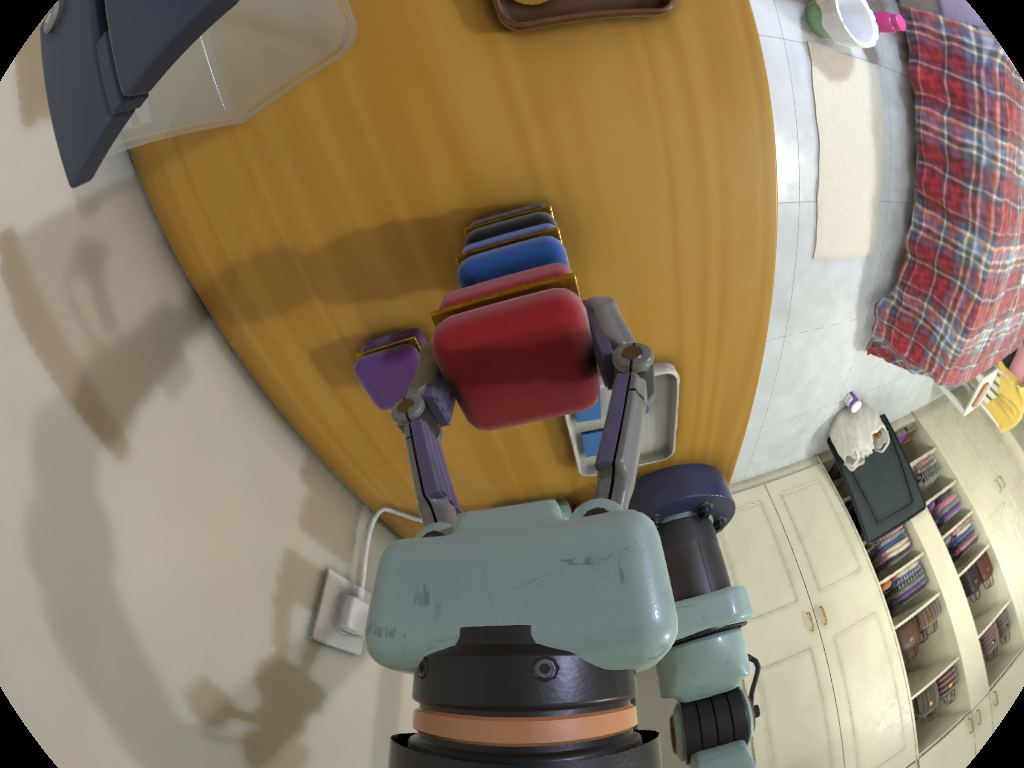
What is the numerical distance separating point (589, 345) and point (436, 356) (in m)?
0.049

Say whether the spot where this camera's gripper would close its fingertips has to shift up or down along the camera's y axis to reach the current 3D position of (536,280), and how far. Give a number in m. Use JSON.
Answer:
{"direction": "up", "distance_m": 0.024}

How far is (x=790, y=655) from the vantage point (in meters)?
1.064

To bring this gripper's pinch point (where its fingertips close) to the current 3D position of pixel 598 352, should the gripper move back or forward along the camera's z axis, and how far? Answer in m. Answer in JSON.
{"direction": "back", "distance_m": 0.023}

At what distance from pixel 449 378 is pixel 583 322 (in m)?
0.047

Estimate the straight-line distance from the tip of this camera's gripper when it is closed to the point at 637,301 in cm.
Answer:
15.1

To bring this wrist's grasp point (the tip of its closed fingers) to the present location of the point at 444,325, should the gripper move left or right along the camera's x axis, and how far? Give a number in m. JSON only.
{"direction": "left", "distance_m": 0.024}

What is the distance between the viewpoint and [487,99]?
158mm

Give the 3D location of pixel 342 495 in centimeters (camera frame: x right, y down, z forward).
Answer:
(-20.6, 13.6, 38.9)

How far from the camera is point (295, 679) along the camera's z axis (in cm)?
21.4

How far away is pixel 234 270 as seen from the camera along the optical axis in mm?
217

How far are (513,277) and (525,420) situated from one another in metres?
0.051

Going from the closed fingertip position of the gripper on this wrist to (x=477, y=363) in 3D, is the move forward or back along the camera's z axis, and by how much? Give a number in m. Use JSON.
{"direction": "back", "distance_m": 0.018}

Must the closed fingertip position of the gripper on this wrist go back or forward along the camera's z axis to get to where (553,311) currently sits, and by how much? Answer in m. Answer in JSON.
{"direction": "back", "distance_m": 0.027}

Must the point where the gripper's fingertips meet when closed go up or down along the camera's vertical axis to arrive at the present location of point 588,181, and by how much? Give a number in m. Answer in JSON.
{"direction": "up", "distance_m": 0.111}

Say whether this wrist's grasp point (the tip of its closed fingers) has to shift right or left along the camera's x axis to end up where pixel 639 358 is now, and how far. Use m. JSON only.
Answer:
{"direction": "right", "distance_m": 0.032}

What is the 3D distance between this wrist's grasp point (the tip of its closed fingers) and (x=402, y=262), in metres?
0.141

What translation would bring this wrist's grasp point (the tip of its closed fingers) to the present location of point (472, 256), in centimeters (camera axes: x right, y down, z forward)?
(-2.1, -4.7, 2.8)

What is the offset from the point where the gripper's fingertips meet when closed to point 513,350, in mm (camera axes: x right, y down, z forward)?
(-2, 1, -21)

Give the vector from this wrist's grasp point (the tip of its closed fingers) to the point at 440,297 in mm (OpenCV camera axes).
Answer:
(-53, -49, 113)
